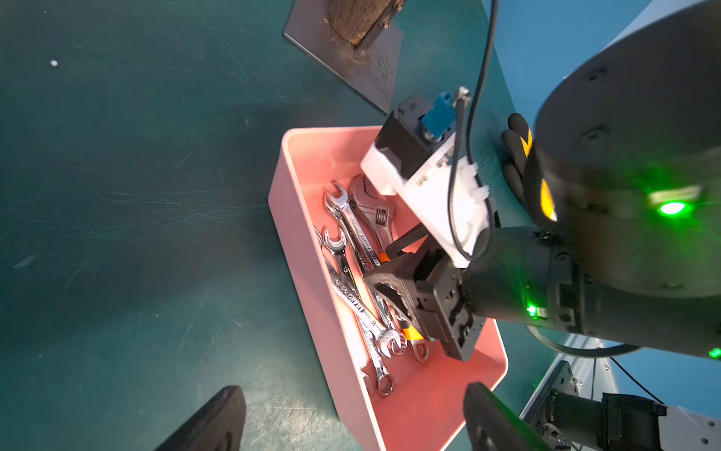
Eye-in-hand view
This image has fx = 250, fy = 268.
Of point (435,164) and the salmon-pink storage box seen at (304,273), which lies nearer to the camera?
Point (435,164).
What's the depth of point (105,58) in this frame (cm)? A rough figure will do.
18 cm.
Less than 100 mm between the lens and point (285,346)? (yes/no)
No.
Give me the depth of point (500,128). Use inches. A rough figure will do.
18 in.
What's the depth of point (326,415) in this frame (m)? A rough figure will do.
0.22 m.
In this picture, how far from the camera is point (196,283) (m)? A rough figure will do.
0.18 m.
